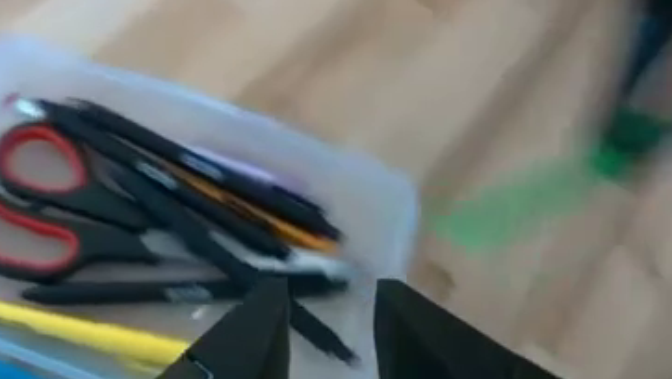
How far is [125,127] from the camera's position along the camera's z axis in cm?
27.7

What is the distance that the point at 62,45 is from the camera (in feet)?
1.019

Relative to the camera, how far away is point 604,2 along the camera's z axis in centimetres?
39.4

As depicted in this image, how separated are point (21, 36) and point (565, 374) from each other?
1.067 ft

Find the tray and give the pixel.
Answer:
[375,203]

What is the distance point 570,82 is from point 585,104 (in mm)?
16

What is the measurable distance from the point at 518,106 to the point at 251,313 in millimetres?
293

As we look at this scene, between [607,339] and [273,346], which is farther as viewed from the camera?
[607,339]

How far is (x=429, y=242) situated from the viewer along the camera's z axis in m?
0.307

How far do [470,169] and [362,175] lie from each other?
0.059 m

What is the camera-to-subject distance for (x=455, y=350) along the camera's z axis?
0.078 m

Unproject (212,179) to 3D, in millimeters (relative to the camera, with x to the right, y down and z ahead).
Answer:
(-59, -5, 279)

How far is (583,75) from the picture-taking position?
36.8 cm

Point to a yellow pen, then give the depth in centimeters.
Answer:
(51,322), 24.0 centimeters

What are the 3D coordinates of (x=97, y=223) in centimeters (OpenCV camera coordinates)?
(-10.9, 1.6, 26.5)

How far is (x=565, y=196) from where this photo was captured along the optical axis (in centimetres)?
33.3

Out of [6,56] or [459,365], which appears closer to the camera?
[459,365]

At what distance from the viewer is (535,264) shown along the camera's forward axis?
31.3cm
